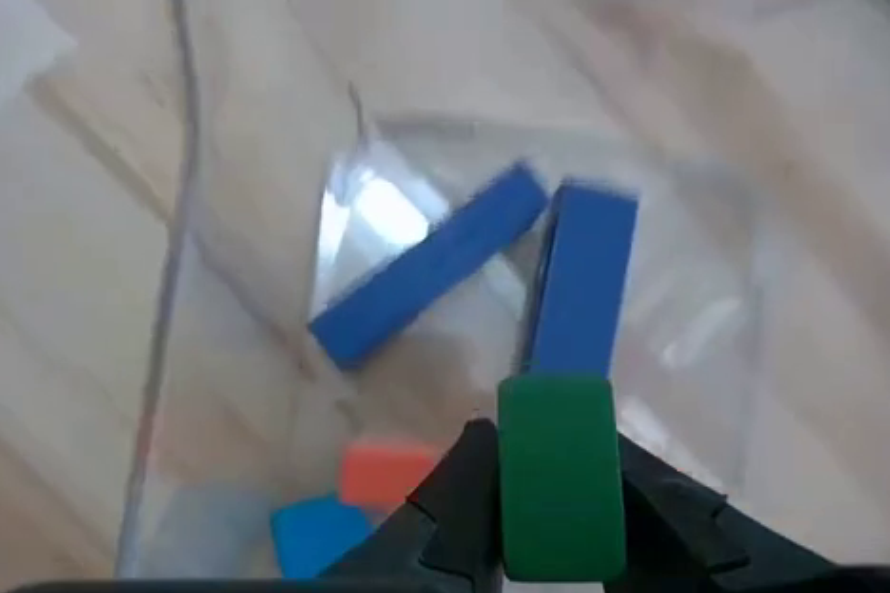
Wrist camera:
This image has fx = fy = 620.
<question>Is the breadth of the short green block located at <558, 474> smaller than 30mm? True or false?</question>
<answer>True.</answer>
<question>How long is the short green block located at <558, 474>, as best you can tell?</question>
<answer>25mm.</answer>
